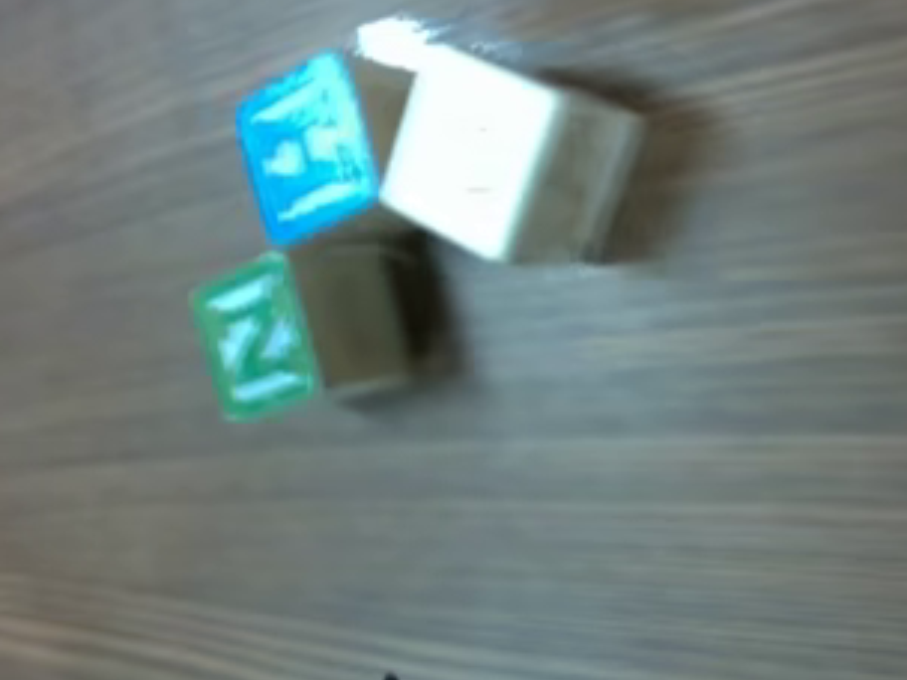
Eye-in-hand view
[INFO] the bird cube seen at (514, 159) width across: 1.6 inches.
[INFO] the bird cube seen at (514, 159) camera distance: 6.3 inches.
